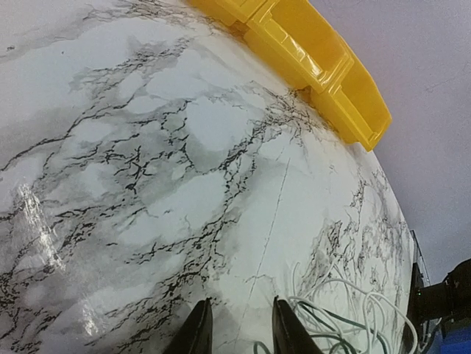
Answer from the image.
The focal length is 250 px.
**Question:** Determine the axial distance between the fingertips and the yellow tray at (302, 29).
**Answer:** 14.5 inches in the pointing direction.

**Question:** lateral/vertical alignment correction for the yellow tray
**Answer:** Approximately 4.0 inches right and 6.7 inches up.

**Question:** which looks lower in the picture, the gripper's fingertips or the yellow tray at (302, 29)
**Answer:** In the picture, the gripper's fingertips appear lower than the yellow tray at (302, 29).

